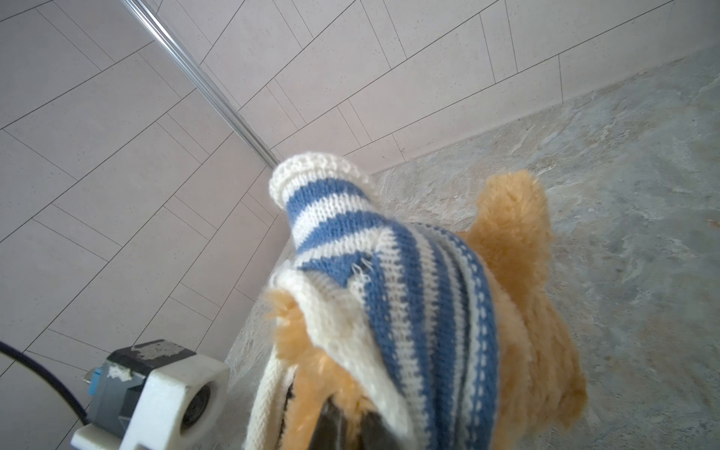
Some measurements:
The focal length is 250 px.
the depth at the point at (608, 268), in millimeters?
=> 279 mm.
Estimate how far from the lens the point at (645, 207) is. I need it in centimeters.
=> 29.3 cm.
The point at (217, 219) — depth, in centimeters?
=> 71.1 cm.
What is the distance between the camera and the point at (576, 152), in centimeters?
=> 38.8 cm.
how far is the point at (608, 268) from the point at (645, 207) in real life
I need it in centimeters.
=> 8.7 cm.
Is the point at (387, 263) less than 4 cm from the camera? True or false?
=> False.
